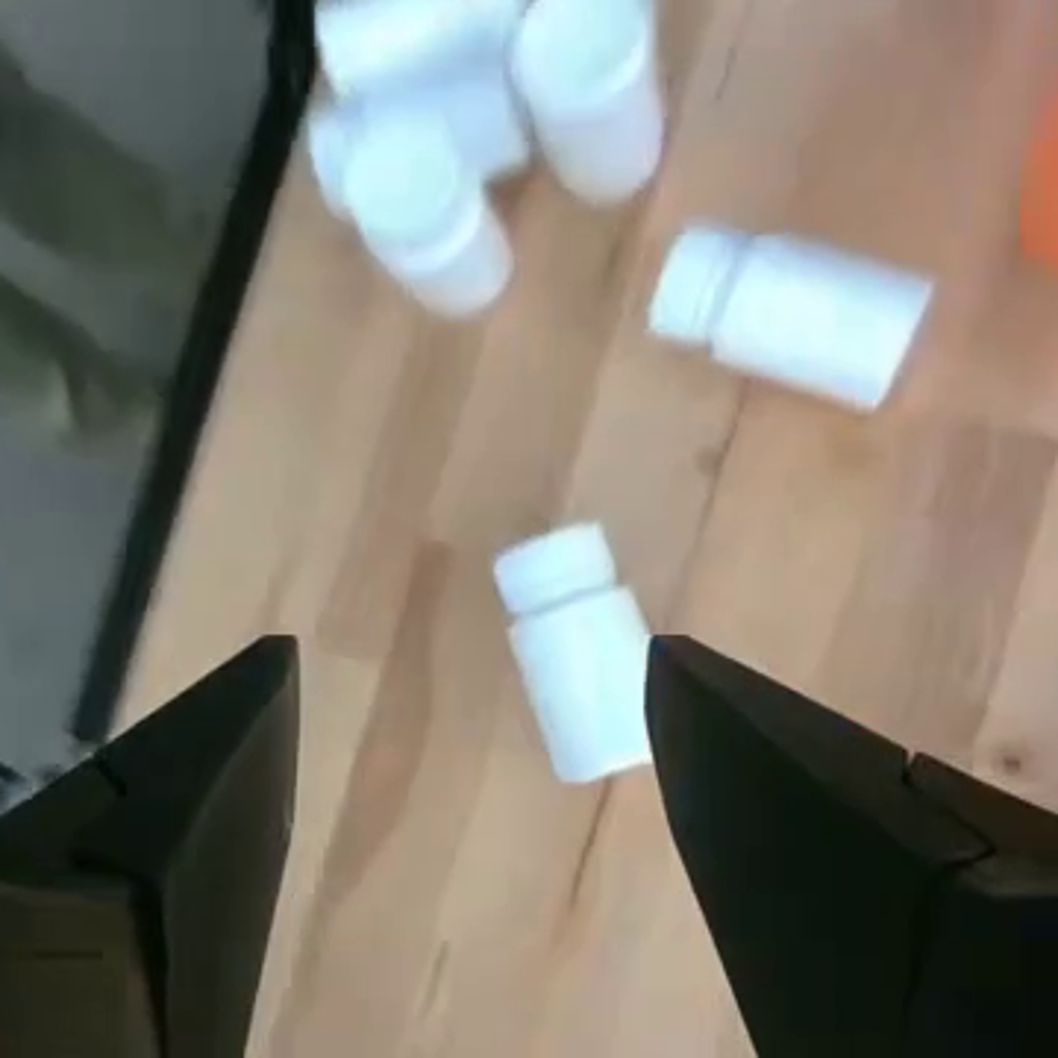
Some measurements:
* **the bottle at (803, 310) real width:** 3.9 centimetres.
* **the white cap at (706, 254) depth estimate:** 28.0 centimetres.
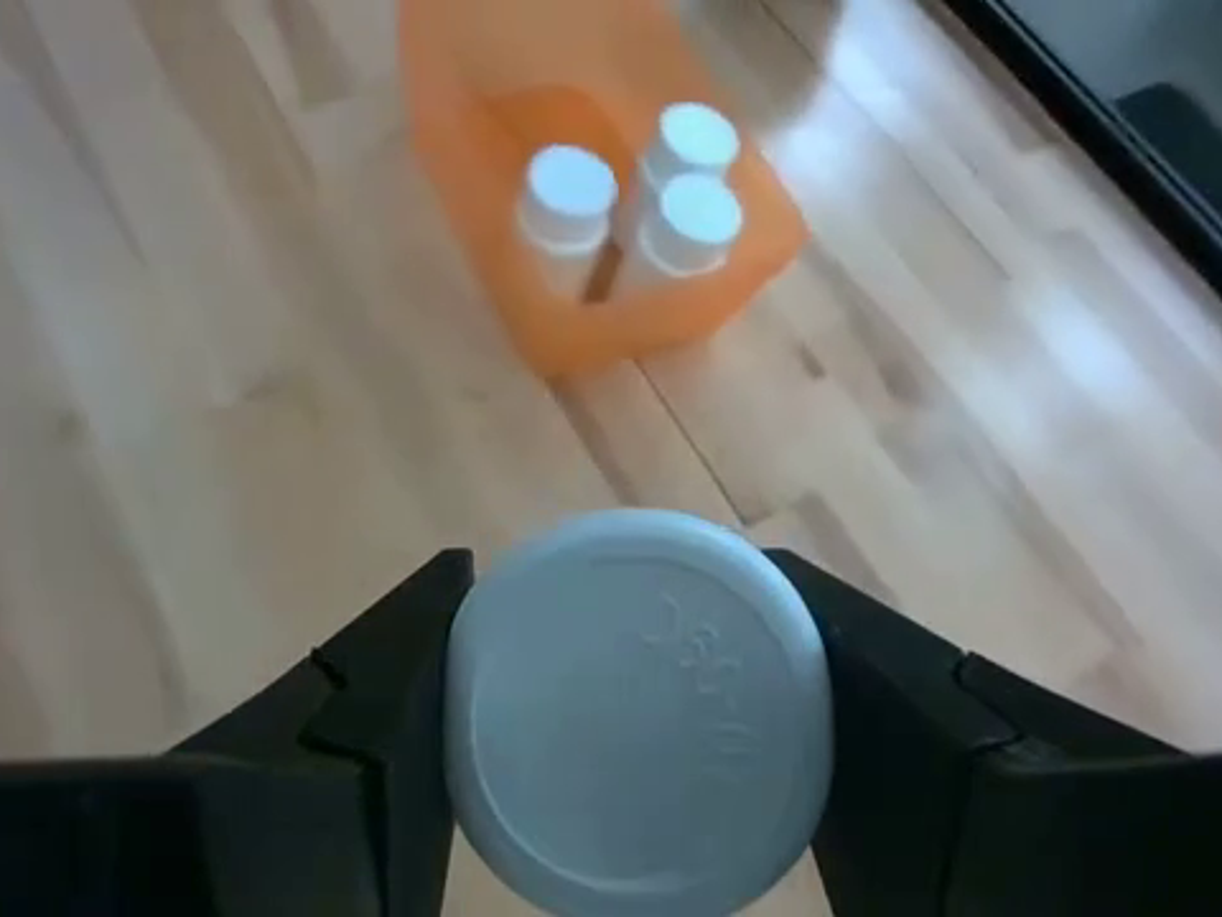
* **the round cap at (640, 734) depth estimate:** 8.0 centimetres.
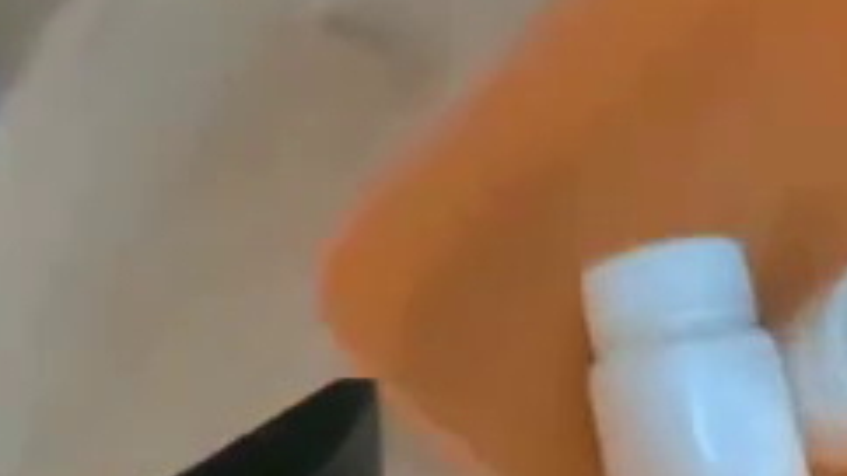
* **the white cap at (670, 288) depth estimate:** 22.8 centimetres.
